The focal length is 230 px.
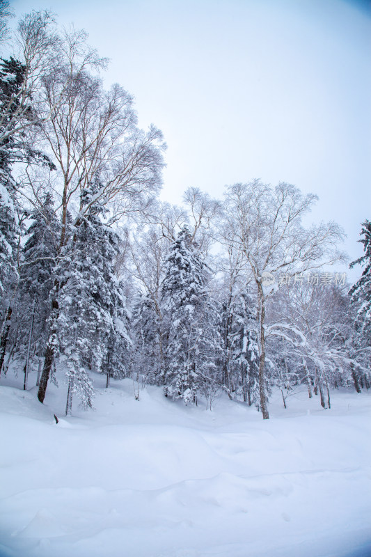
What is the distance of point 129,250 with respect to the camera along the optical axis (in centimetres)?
1714

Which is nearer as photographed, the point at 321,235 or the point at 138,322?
the point at 321,235

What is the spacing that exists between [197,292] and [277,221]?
612 cm

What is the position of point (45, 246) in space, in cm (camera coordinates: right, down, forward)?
(-786, -182, 1284)

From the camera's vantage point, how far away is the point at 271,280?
10.1 meters

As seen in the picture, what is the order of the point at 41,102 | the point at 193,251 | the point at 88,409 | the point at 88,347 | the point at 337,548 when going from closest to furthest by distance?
the point at 337,548
the point at 41,102
the point at 88,347
the point at 88,409
the point at 193,251

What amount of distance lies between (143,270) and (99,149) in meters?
8.84

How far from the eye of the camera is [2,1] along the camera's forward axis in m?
6.45

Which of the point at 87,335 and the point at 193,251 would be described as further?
the point at 193,251

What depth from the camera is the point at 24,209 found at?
374 inches

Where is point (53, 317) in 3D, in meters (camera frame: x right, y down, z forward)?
(-5.34, 1.60, 9.29)

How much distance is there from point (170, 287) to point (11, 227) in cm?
853

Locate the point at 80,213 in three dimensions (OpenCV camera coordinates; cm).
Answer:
(-424, -263, 923)

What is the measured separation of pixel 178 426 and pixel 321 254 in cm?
905

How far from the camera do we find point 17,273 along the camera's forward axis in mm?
8898

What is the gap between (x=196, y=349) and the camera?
13.7 meters

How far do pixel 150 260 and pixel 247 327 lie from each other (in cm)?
862

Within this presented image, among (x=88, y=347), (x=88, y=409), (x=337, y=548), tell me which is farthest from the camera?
(x=88, y=409)

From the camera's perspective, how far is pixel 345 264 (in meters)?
10.0

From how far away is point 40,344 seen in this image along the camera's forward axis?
13.7 meters

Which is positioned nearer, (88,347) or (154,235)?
(88,347)

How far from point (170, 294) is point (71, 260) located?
6761mm

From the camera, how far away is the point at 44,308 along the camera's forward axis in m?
12.8
